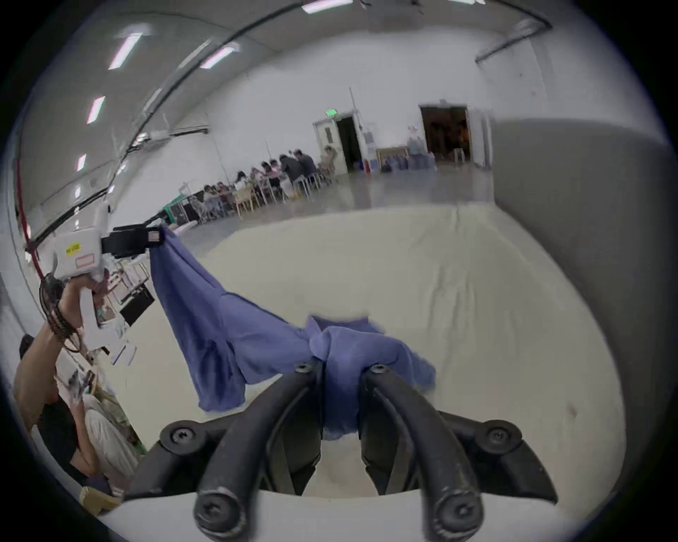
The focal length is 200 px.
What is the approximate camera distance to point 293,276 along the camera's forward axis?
2.472 feet

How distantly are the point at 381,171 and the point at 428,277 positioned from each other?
19.942 feet

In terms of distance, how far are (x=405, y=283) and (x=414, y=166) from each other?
230.99 inches

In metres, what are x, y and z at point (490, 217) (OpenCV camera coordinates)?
(0.767, -0.273, 0.804)

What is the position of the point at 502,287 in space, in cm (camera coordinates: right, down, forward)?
(47.3, 4.7, 45.4)

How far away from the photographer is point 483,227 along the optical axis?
2.424 feet

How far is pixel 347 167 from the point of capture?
648.4 centimetres

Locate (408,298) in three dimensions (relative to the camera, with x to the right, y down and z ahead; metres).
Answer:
(0.191, 0.076, 0.528)

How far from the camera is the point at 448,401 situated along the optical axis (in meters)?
0.282

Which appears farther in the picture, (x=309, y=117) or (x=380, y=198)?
(x=309, y=117)

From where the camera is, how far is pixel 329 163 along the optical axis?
509.2cm

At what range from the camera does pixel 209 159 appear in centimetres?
681.2

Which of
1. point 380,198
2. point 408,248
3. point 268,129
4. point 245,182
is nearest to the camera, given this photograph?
point 408,248

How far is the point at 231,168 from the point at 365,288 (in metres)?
9.014

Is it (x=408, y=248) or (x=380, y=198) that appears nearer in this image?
(x=408, y=248)

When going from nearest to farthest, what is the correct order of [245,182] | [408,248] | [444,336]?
[444,336]
[408,248]
[245,182]

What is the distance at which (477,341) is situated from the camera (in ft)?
1.187

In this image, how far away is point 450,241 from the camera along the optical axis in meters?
0.708

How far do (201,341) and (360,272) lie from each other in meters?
0.517

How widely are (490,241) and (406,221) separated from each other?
1.396ft

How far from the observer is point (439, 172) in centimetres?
462.3

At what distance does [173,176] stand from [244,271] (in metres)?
11.547

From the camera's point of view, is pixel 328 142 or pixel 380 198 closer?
pixel 380 198
